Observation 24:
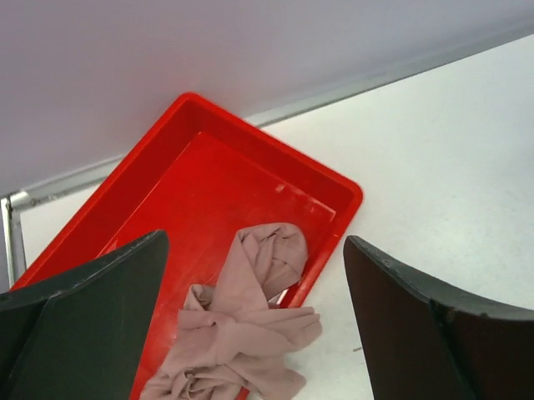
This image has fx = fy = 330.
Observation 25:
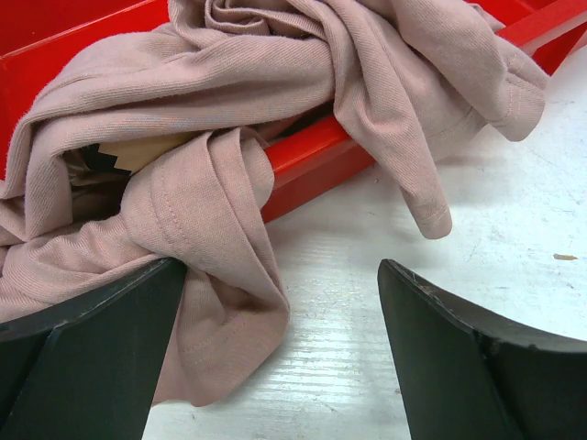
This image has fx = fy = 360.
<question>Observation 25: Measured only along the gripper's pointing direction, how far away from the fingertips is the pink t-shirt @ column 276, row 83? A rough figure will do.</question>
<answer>4 centimeters</answer>
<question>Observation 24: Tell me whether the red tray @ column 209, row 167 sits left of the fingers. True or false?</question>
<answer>true</answer>
